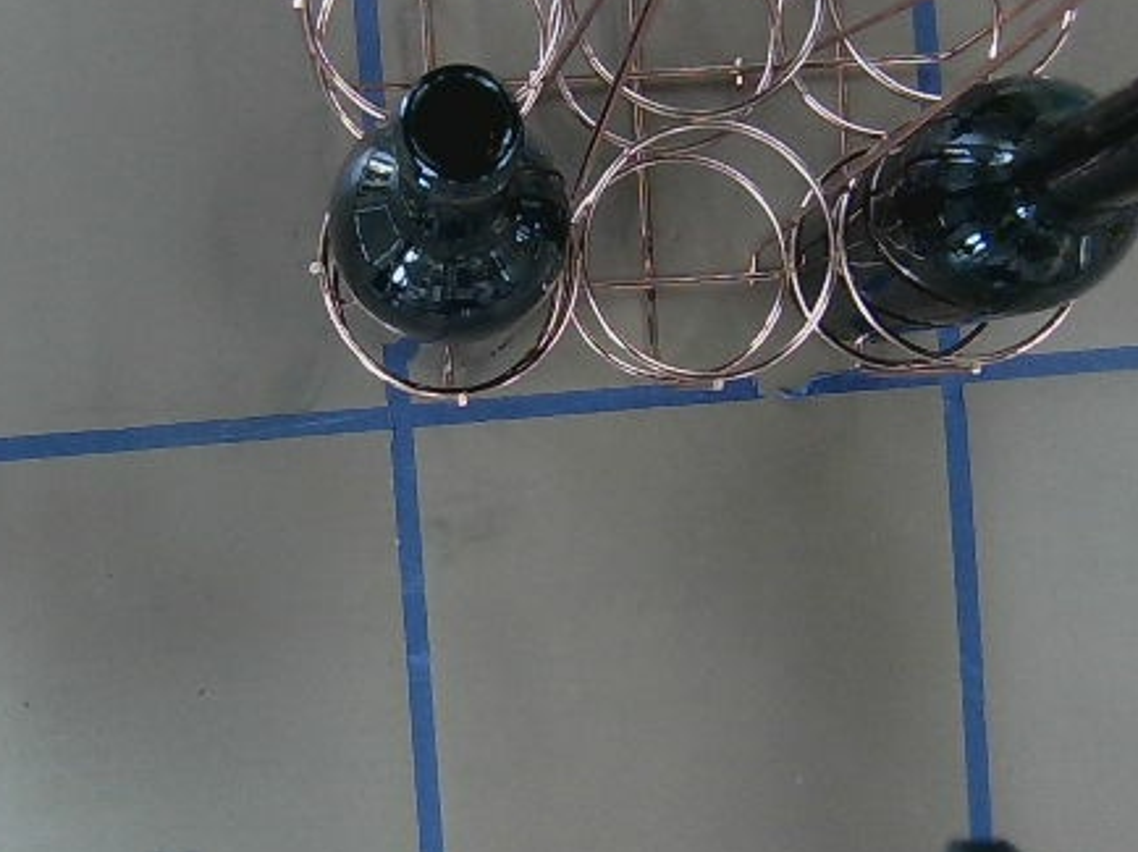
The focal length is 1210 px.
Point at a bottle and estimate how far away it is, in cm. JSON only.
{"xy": [449, 205], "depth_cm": 28.2}
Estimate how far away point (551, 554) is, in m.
0.516
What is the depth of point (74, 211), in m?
0.506
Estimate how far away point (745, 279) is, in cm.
51.4
